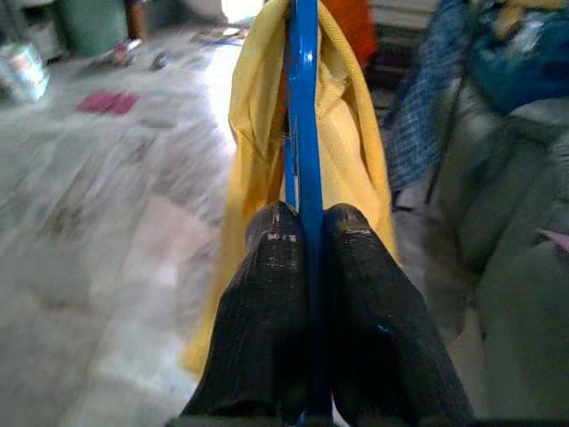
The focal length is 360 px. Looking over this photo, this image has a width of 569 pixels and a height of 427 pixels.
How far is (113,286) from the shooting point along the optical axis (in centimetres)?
96.0

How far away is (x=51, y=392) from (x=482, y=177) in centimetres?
119.5

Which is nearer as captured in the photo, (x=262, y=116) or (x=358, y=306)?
(x=358, y=306)

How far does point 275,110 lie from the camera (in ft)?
0.501

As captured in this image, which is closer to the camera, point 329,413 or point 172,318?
point 329,413

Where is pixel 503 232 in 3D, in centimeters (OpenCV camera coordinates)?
(54.5, 5.8, 89.5)

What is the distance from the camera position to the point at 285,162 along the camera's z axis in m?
0.159

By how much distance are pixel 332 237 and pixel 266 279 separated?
0.021 m

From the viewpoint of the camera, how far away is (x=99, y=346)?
0.843 meters

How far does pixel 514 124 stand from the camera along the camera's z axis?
2.857ft

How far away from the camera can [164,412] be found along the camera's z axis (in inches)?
29.91

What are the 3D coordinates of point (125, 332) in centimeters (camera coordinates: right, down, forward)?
(-39.0, 29.9, 86.9)

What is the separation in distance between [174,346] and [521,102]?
42.84 inches

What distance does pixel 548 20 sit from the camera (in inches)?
35.49

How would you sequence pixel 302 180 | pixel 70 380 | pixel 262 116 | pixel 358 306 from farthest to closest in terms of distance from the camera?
1. pixel 70 380
2. pixel 262 116
3. pixel 302 180
4. pixel 358 306

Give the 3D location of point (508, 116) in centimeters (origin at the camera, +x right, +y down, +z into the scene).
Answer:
(55.8, -23.1, 89.3)

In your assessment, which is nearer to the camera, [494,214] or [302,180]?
[302,180]

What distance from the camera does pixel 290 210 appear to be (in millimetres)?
85

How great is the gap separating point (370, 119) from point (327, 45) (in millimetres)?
34

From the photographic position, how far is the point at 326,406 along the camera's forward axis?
0.225 ft

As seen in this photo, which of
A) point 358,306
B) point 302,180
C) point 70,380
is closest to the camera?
point 358,306

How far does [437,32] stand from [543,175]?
408mm

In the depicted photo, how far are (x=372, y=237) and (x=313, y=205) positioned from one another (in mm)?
18
